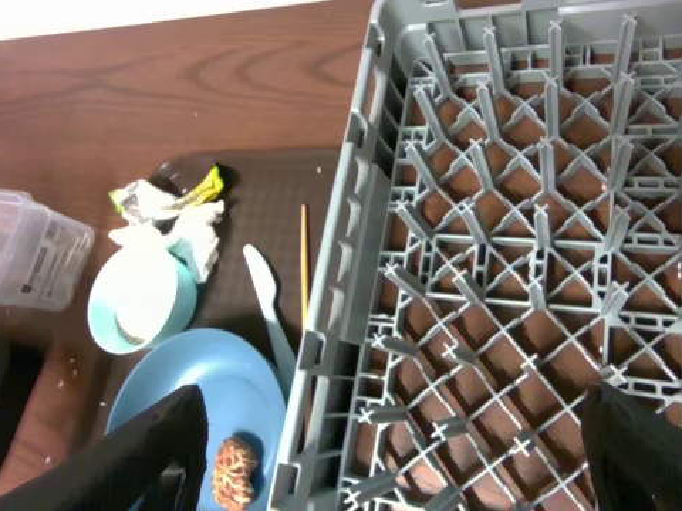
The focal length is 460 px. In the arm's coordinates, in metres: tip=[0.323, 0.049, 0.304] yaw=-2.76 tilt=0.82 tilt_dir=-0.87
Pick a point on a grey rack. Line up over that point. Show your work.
Grey rack: at (593, 206)
Where the gripper would land: (522, 417)
Gap right in the picture: about 0.073 m
Gap up in the picture: about 0.170 m
Picture right, in the arm's axes = (cos(yaw), sin(yaw)) = (cos(-2.76), sin(-2.76)) = (-0.928, -0.372)
Picture up, in the arm's axes = (-sin(yaw), cos(yaw)) = (0.372, -0.928)
Move = gap right * picture right + gap up * picture up = 0.073 * (-0.928, -0.372) + 0.170 * (0.372, -0.928) = (-0.005, -0.185) m
Goal = tip + move = (0.323, 0.049) + (-0.005, -0.185) = (0.318, -0.136) m
Distance to move = sqrt((-0.005)^2 + (-0.185)^2) = 0.185 m
Lined up already (within 0.02 m)? 0.185 >= 0.02, so no
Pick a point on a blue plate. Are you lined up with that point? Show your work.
Blue plate: at (205, 356)
Where the gripper would land: (522, 417)
Gap right in the picture: about -0.299 m
Gap up in the picture: about 0.054 m
Picture right, in the arm's axes = (cos(yaw), sin(yaw)) = (cos(-2.76), sin(-2.76)) = (-0.928, -0.372)
Picture up, in the arm's axes = (-sin(yaw), cos(yaw)) = (0.372, -0.928)
Move = gap right * picture right + gap up * picture up = -0.299 * (-0.928, -0.372) + 0.054 * (0.372, -0.928) = (0.298, 0.061) m
Goal = tip + move = (0.323, 0.049) + (0.298, 0.061) = (0.621, 0.110) m
Distance to move = sqrt(0.298^2 + 0.061^2) = 0.304 m
Lined up (within 0.02 m)? 0.304 >= 0.02, so no
